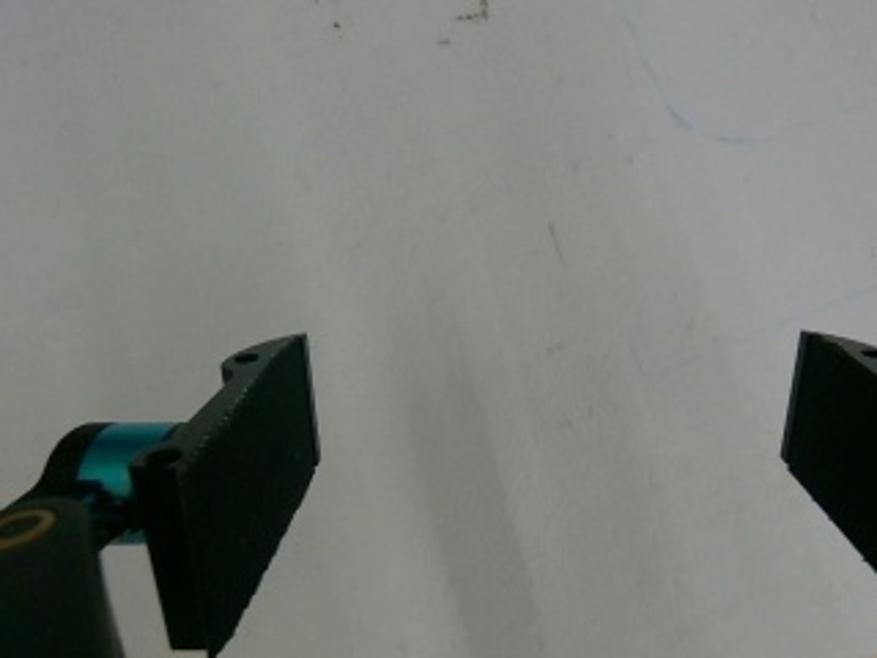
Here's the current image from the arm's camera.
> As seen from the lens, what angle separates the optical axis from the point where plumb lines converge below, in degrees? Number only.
9
